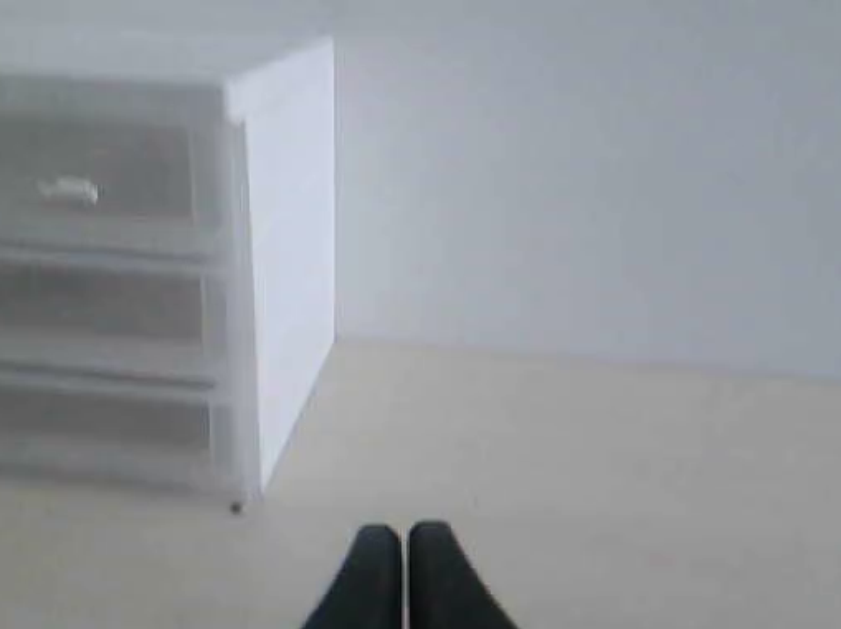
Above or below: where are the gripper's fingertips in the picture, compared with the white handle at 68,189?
below
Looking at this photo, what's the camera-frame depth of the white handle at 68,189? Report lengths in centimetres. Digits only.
42.9
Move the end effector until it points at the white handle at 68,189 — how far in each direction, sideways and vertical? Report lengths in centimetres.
left 17.4 and up 0.7
